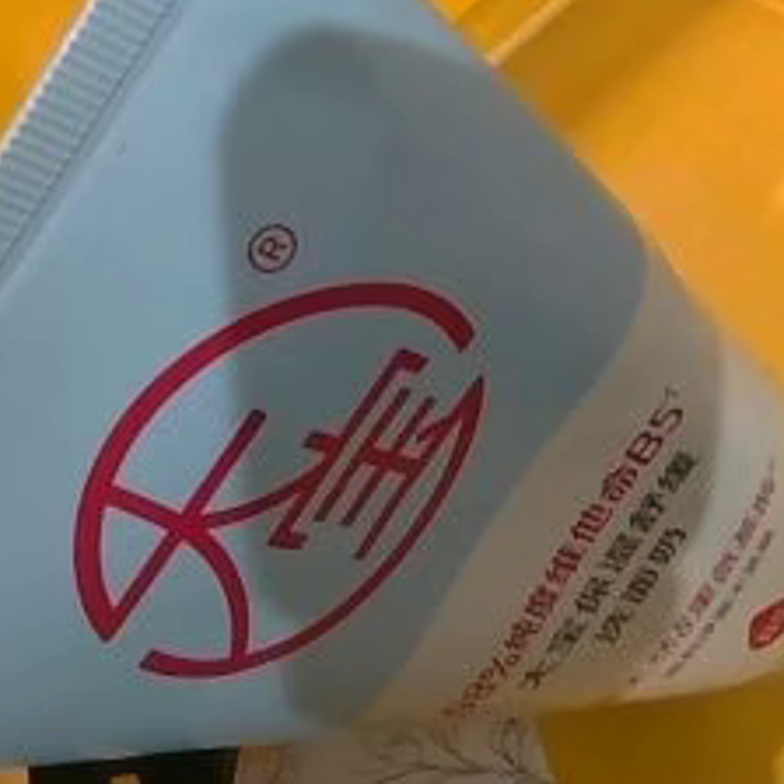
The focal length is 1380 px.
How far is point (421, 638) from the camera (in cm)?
13.8
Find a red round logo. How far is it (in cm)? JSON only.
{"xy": [288, 460], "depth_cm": 11.3}
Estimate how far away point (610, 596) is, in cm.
14.8
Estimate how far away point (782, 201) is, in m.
0.261
